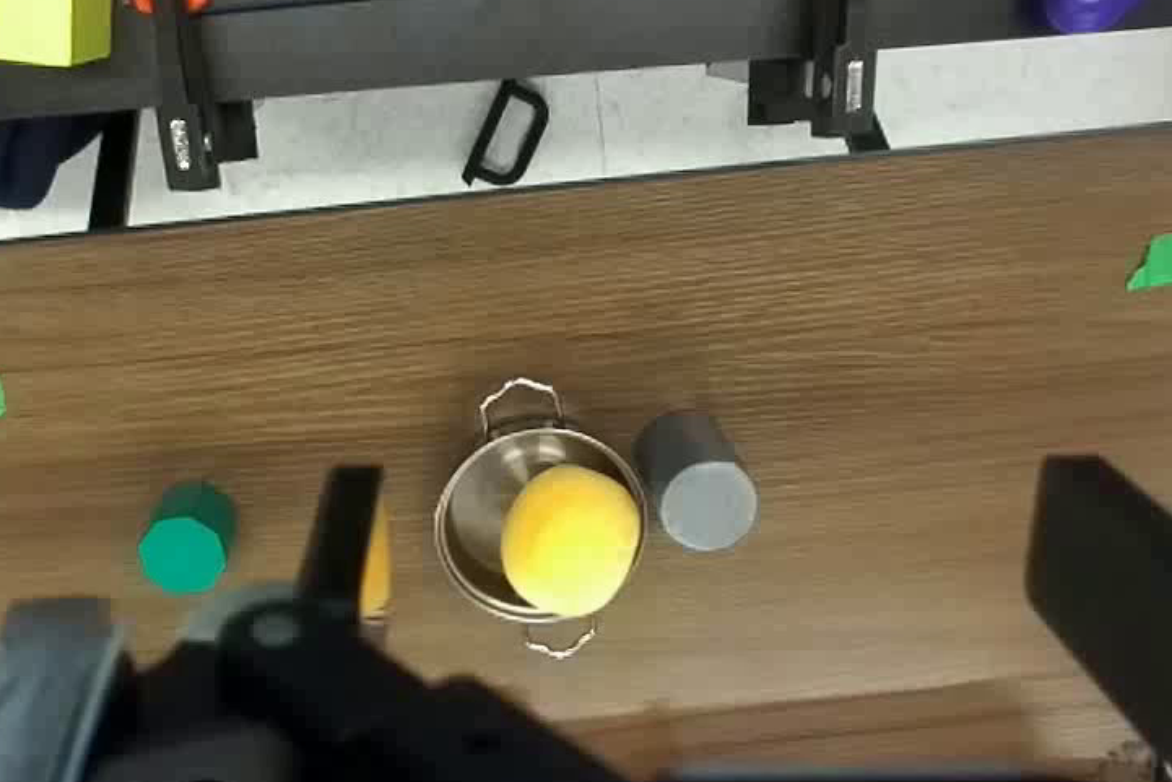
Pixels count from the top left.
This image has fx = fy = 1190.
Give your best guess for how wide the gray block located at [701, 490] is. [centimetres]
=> 4.5 centimetres.
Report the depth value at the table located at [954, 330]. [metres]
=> 0.584 metres.
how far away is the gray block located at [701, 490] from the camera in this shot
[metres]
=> 0.539 metres.
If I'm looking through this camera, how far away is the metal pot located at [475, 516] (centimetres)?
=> 59.3 centimetres.
